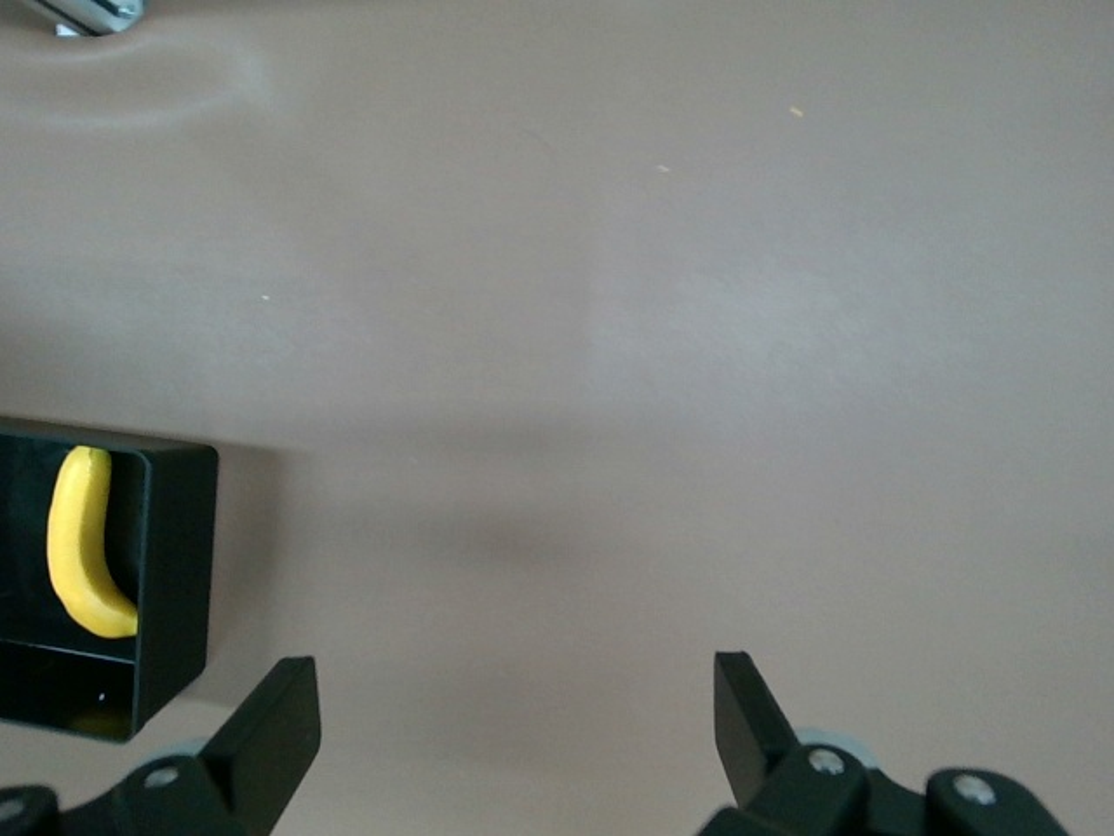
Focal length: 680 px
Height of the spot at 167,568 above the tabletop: 7.0 centimetres
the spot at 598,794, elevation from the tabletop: 0.0 centimetres
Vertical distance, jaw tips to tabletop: 41.2 centimetres
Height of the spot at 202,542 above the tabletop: 2.0 centimetres
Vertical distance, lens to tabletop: 56.8 centimetres
